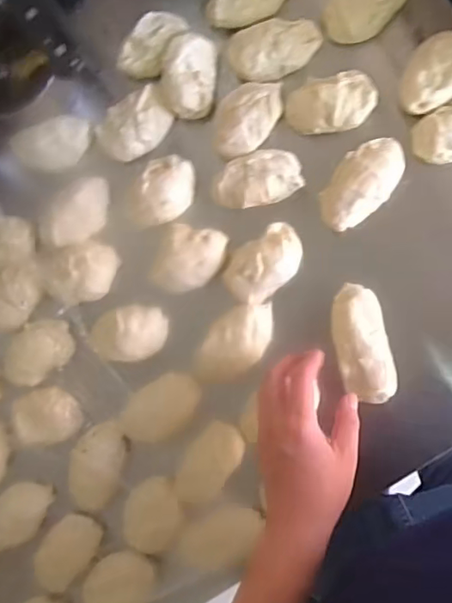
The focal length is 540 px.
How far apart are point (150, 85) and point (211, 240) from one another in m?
0.197

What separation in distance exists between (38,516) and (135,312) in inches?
11.13

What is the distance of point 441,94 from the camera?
56.1 cm

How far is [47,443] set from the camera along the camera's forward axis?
25.03 inches

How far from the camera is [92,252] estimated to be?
0.645 metres

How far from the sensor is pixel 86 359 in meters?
0.630

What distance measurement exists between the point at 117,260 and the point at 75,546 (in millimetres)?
347

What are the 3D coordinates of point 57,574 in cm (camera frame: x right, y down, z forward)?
(-20.0, 32.5, 65.7)

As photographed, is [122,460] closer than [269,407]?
No

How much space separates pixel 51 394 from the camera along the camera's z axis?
643mm

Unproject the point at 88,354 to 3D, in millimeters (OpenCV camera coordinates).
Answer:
(-155, 60, 626)

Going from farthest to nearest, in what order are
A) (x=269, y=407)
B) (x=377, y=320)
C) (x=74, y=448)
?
(x=74, y=448) → (x=377, y=320) → (x=269, y=407)

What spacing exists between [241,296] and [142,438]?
20.1 cm

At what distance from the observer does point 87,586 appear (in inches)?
25.14

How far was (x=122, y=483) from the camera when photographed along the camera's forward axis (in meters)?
0.630

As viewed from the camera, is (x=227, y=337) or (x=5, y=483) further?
(x=5, y=483)

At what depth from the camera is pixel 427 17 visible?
73.1 centimetres

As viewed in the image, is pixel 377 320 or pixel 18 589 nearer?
pixel 377 320

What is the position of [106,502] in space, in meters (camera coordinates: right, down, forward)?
(-0.137, 0.234, 0.636)

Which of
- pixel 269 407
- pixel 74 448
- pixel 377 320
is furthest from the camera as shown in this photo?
pixel 74 448

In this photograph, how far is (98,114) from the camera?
703mm

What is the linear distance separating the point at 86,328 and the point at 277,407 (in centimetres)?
25.8

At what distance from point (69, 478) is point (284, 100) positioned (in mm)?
505
